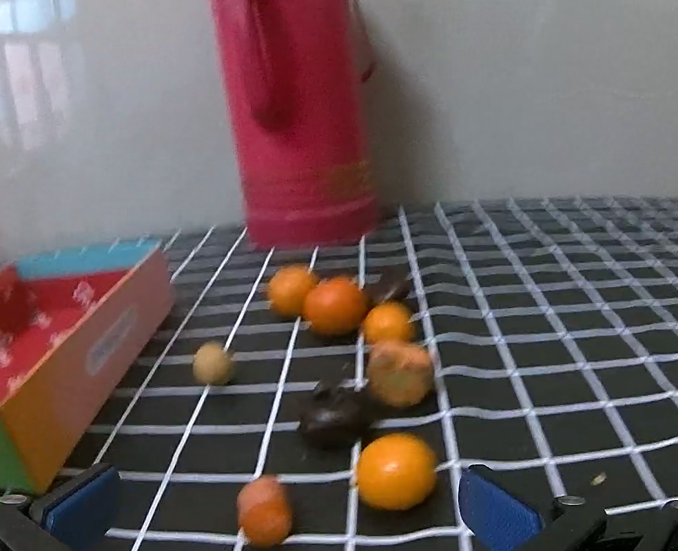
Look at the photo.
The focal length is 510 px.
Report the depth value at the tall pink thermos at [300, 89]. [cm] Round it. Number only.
46

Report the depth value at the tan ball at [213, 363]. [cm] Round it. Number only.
29

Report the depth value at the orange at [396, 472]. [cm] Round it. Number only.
19

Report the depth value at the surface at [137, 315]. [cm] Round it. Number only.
35

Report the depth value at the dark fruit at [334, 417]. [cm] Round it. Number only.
24

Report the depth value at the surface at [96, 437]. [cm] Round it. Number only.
26

